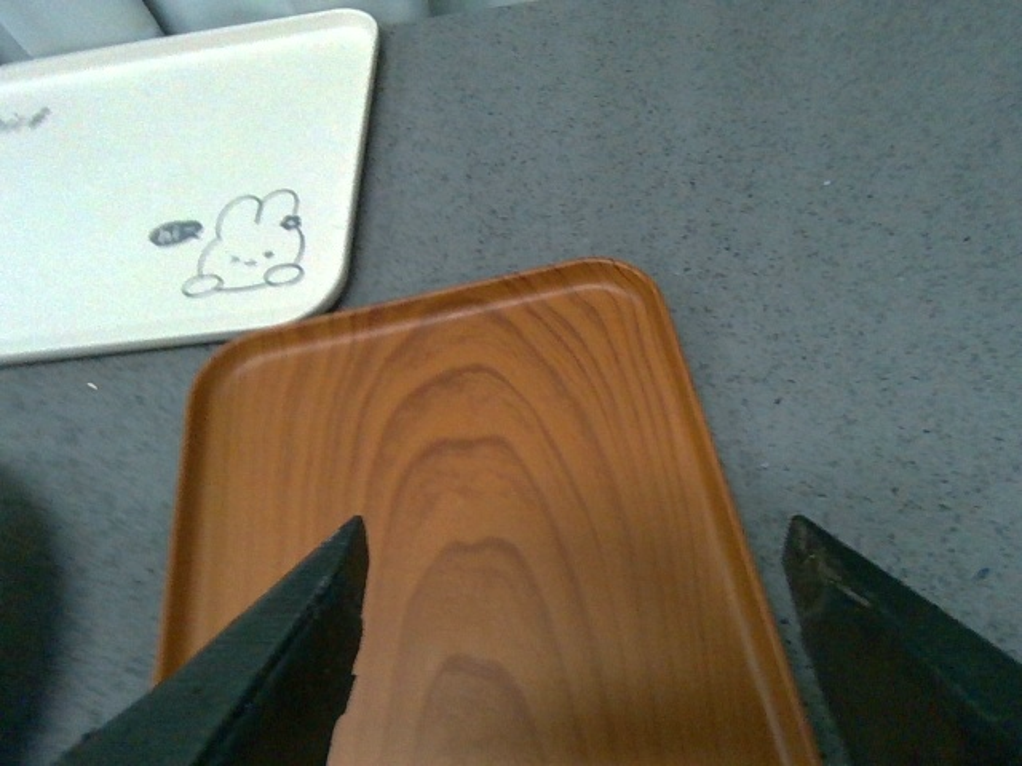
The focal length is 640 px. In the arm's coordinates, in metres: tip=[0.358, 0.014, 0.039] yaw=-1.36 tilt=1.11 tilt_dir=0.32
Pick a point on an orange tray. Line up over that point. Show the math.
Orange tray: pixel (566, 605)
Going straight down, the gripper lands at: (616, 675)
Gap right in the picture: about -0.016 m
Gap up in the picture: about 0.024 m
Picture right, in the arm's axes = (cos(yaw), sin(yaw)) = (cos(-1.36), sin(-1.36)) = (0.209, -0.978)
Picture up, in the arm's axes = (-sin(yaw), cos(yaw)) = (0.978, 0.209)
Move = gap right * picture right + gap up * picture up = -0.016 * (0.209, -0.978) + 0.024 * (0.978, 0.209) = (0.020, 0.021) m
Target = tip + move = (0.358, 0.014) + (0.020, 0.021) = (0.378, 0.035) m
Length of the move = sqrt(0.020^2 + 0.021^2) = 0.029 m
Lined up already (within 0.02 m)? 0.029 >= 0.02, so no
